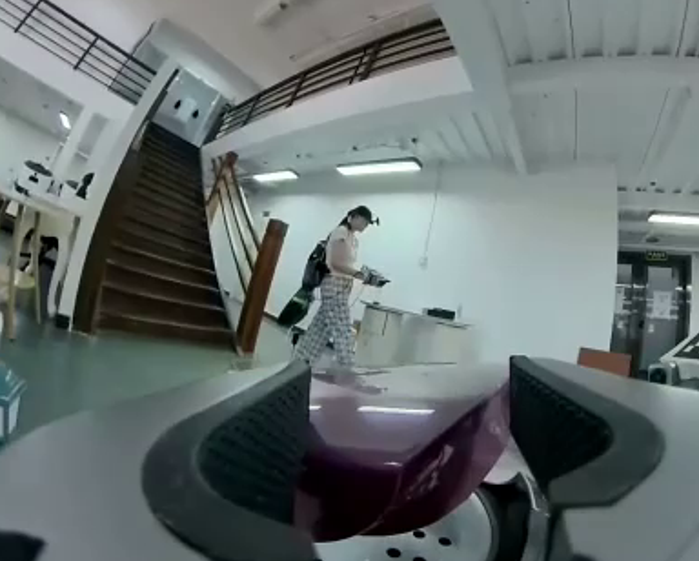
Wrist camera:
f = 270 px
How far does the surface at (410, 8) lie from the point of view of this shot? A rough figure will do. approximately 365 centimeters
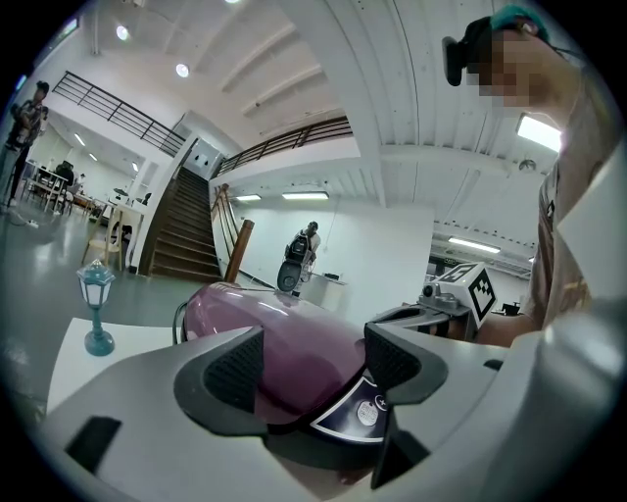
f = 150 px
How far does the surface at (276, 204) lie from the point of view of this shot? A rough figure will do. approximately 419 centimeters
